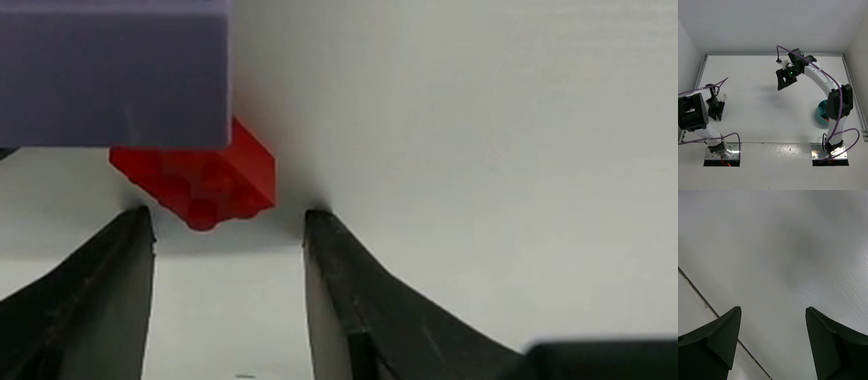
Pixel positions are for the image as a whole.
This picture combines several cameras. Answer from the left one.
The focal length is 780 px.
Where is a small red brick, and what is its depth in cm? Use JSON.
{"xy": [199, 178], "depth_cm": 11.9}
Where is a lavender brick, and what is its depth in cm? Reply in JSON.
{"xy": [44, 29], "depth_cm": 6.5}
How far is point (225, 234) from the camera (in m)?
0.152
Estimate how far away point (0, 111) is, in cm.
7.4
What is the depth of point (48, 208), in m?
0.145
